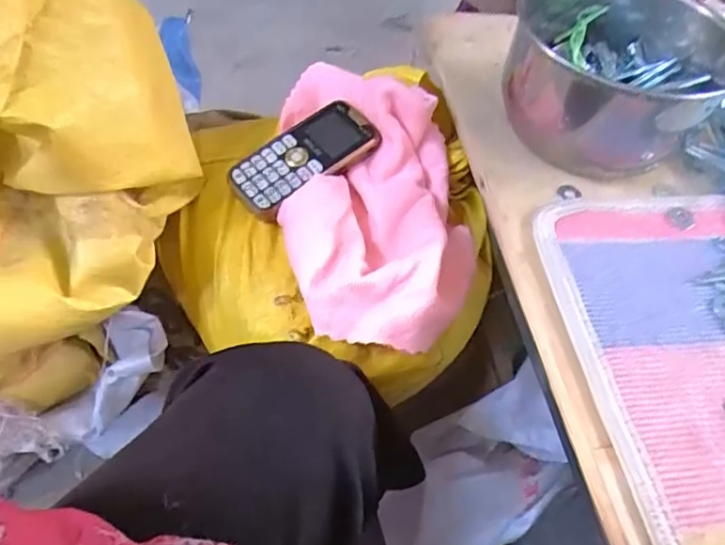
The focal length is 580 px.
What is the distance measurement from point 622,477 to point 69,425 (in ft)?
1.414

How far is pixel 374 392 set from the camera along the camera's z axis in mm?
470

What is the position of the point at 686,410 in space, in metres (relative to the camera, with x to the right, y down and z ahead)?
(0.187, 0.079, 0.331)

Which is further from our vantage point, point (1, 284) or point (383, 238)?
point (383, 238)

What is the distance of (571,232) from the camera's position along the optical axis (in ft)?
1.338

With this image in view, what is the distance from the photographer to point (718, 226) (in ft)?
1.407

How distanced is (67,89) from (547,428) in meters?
0.437

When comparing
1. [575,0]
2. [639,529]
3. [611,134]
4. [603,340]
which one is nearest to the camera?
[639,529]

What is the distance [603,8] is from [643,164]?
14.6 cm

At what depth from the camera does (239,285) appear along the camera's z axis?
45.3cm

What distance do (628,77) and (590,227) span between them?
0.528 feet

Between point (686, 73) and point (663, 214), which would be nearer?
point (663, 214)

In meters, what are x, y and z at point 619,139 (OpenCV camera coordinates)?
(0.190, -0.098, 0.426)

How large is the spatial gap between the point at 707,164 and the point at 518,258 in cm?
21.8

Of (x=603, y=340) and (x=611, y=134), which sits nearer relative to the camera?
(x=603, y=340)

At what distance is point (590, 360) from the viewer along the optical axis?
1.114 feet

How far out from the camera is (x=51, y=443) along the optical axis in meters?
0.484

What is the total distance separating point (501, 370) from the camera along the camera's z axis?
57.2cm

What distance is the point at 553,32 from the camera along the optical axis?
49.0cm

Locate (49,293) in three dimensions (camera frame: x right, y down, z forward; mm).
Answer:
(-213, 14, 392)

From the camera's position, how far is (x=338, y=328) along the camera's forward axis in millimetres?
425

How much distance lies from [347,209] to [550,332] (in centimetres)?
18.9

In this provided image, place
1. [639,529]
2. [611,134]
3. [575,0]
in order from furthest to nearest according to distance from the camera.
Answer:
[575,0]
[611,134]
[639,529]
